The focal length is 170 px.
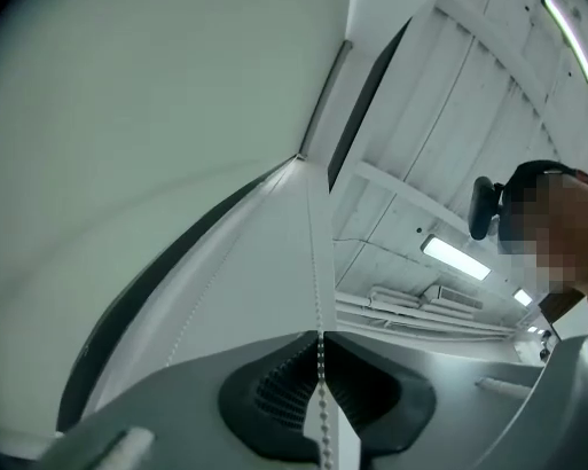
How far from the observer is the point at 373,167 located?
112.1 centimetres

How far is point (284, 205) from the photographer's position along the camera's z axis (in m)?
0.44

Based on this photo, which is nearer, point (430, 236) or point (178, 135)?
point (178, 135)

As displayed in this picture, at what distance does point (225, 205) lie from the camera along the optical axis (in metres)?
0.32

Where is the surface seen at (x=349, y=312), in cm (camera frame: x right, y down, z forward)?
(57.6, 82.4, 166.7)

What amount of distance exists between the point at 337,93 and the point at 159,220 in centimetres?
108.9

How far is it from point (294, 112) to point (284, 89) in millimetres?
186

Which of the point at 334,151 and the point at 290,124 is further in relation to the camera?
the point at 334,151

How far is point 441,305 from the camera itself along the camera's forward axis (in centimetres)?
162.3

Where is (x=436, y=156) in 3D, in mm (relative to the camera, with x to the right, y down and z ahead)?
(1152, -687, 1109)

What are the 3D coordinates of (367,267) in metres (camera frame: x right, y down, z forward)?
(0.810, 0.358, 1.784)

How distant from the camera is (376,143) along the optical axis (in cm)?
116.3

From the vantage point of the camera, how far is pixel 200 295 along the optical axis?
0.586ft

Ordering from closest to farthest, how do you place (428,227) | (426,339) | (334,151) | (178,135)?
1. (178,135)
2. (334,151)
3. (428,227)
4. (426,339)

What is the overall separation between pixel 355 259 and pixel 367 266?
17.2 centimetres

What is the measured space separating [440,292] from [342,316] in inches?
49.18

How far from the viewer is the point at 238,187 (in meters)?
0.36

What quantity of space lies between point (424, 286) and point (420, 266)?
1.266 ft

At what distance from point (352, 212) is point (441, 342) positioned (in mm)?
2512

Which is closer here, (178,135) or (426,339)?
(178,135)

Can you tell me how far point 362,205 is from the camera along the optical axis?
4.738 feet

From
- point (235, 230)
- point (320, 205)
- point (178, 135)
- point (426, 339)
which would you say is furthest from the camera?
point (426, 339)

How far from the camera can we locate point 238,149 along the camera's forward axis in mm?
284
